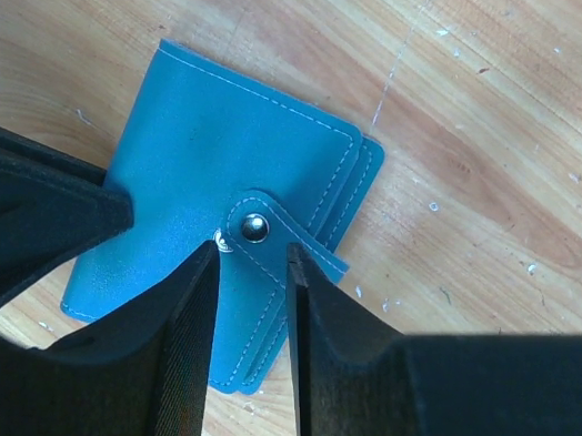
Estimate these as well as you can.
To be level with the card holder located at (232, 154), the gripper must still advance 2.8 centimeters.
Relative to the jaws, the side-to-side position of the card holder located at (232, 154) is 0.7 centimeters left.
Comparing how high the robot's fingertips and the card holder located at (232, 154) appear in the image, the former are lower.
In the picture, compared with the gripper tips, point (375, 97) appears higher.
